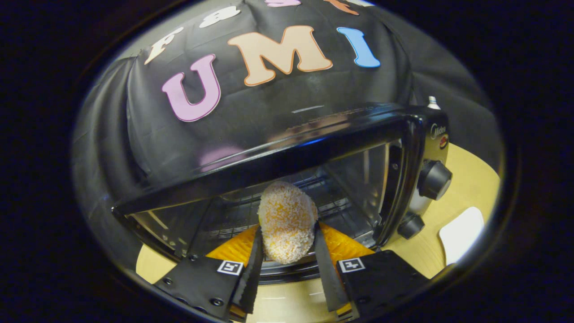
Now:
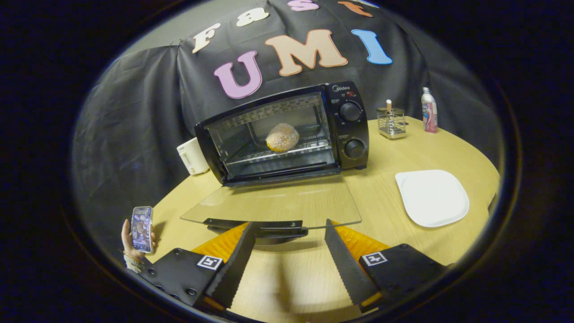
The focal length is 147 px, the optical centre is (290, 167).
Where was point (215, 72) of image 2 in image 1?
[163, 87]
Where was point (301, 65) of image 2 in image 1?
[274, 70]
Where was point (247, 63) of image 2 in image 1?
[202, 72]
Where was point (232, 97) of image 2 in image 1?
[184, 120]
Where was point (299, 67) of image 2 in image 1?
[272, 73]
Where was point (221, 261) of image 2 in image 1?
on the gripper
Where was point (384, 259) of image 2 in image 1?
on the gripper
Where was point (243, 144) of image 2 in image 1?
[206, 213]
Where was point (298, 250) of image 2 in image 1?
out of view
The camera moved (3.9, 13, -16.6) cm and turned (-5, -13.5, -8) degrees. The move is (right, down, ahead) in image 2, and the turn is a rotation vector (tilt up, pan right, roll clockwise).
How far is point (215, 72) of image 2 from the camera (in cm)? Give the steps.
Match in image 1: (163, 87)
Lens distortion: too large to triangulate
Depth: about 62.1 cm
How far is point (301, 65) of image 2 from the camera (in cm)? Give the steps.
Match in image 1: (274, 70)
Lens distortion: too large to triangulate
Depth: about 55.6 cm
